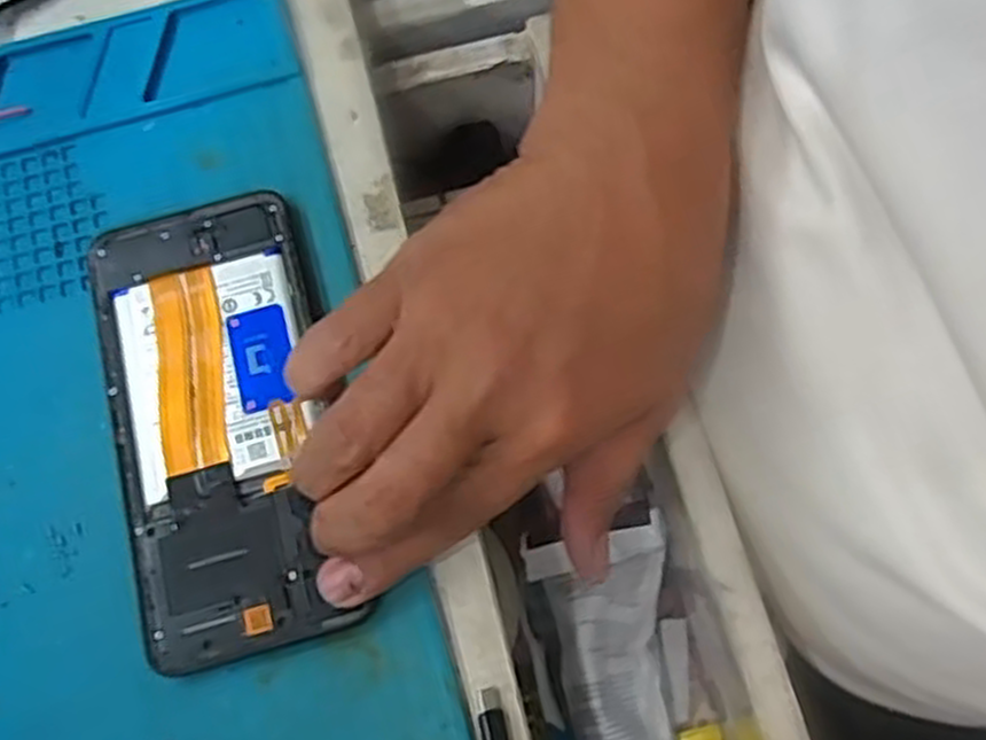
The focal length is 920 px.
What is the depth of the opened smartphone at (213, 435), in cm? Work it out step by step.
Edges: (178, 213), (264, 653)
True span across the line of sight ≈ 15.6 cm
Span in the image = √((264 − 178)² + (653 − 213)²) = 448 px
Distance from the camera = focal length × true span / span in the image = 920 × 15.6 / 448 = 32.0 cm
